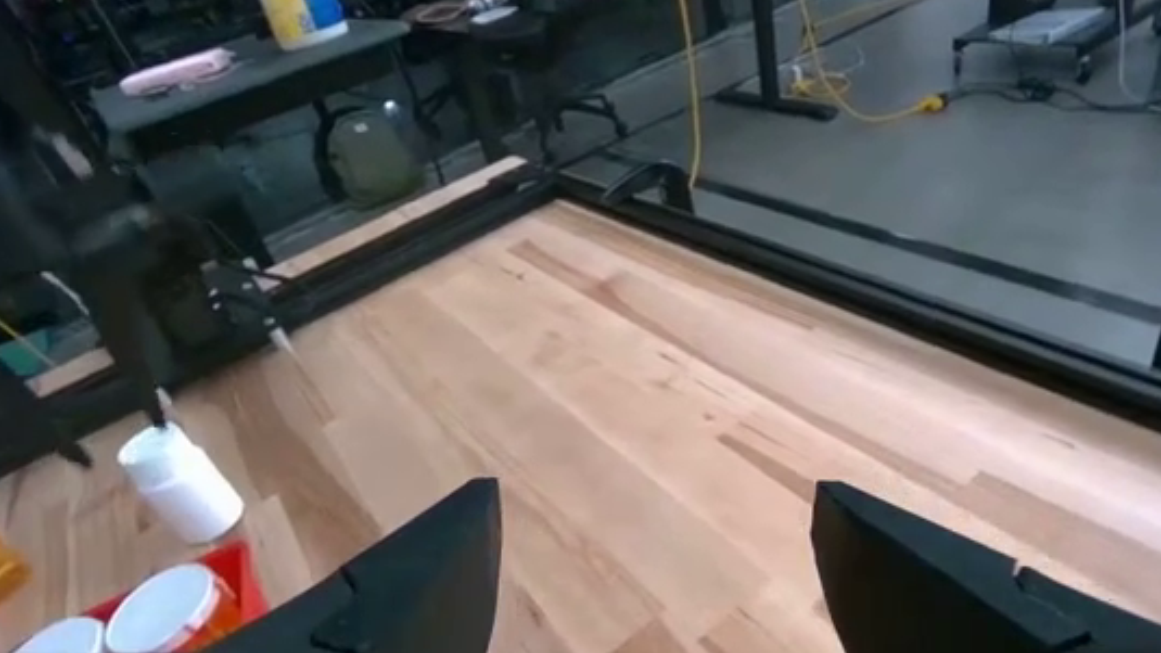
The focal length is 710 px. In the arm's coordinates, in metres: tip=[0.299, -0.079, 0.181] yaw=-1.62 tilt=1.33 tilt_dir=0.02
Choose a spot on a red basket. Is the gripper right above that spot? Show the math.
Red basket: at (228, 558)
Going straight down, the gripper lands: below the image
Gap right in the image ≈ -0.233 m
Gap up in the image ≈ 0.147 m
Image right, in the arm's axes = (cos(yaw), sin(yaw)) = (cos(-1.62), sin(-1.62)) = (-0.049, -0.999)
Image up, in the arm's axes = (-sin(yaw), cos(yaw)) = (0.999, -0.049)
Move = gap right × image right + gap up × image up = -0.233 × (-0.049, -0.999) + 0.147 × (0.999, -0.049) = (0.158, 0.226) m
Target = tip + move = (0.299, -0.079) + (0.158, 0.226) = (0.457, 0.147) m
Distance to move = √(0.158² + 0.226²) = 0.276 m
Lined up (within 0.02 m)? 0.276 ≥ 0.02, so no
